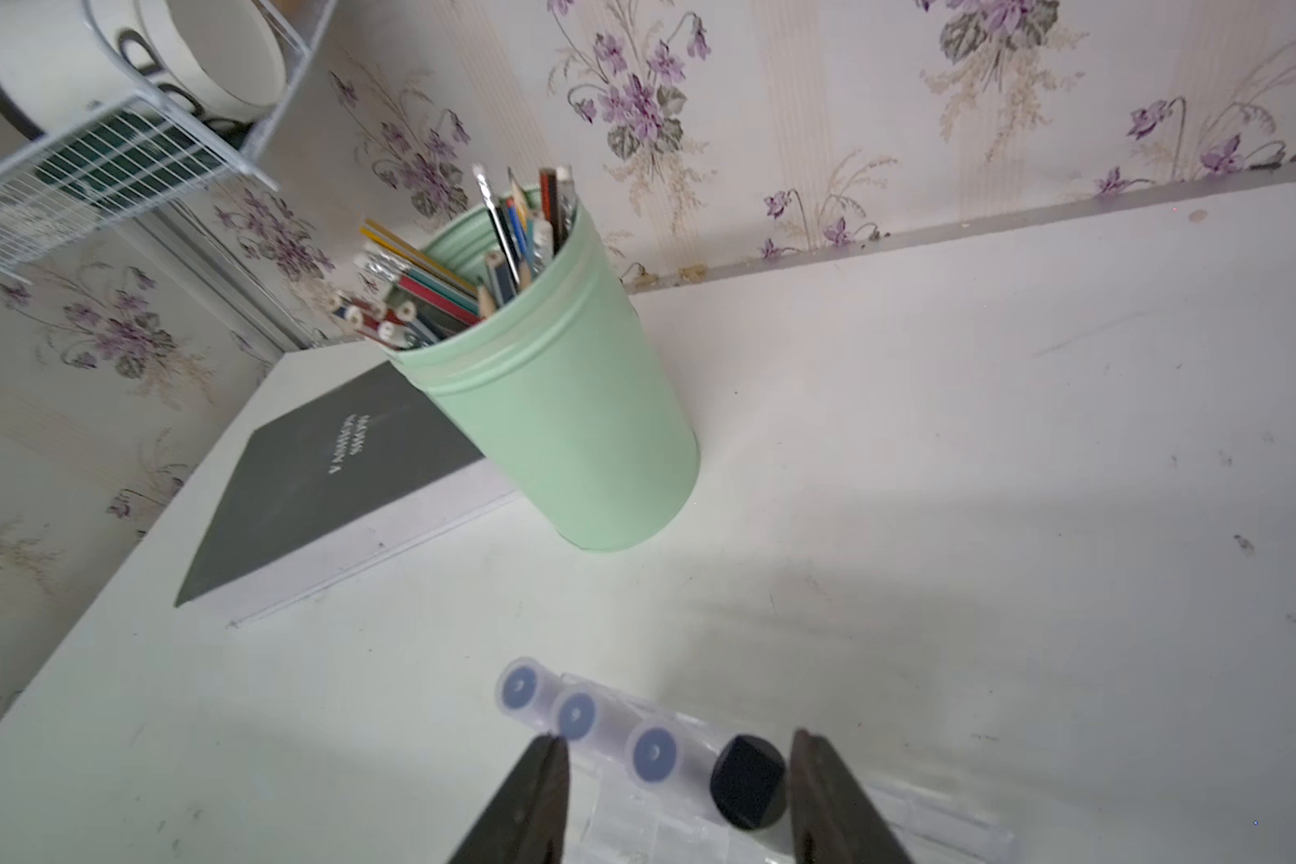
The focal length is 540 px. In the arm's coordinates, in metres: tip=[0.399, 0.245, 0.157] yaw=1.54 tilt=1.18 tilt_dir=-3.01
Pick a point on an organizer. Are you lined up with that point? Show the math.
Organizer: at (547, 381)
Going straight down, the gripper lands at: (746, 813)
Gap right in the image ≈ -0.069 m
Gap up in the image ≈ 0.146 m
Image right, in the arm's axes = (cos(yaw), sin(yaw)) = (cos(1.54), sin(1.54)) = (0.031, 1.000)
Image up, in the arm's axes = (-sin(yaw), cos(yaw)) = (-1.000, 0.031)
Move = gap right · image right + gap up · image up = -0.069 · (0.031, 1.000) + 0.146 · (-1.000, 0.031) = (-0.148, -0.064) m
Goal = tip + move = (0.399, 0.245) + (-0.148, -0.064) = (0.251, 0.181) m
Distance to move = √((-0.148)² + (-0.064)²) = 0.161 m
Lined up (within 0.02 m)? 0.161 ≥ 0.02, so no
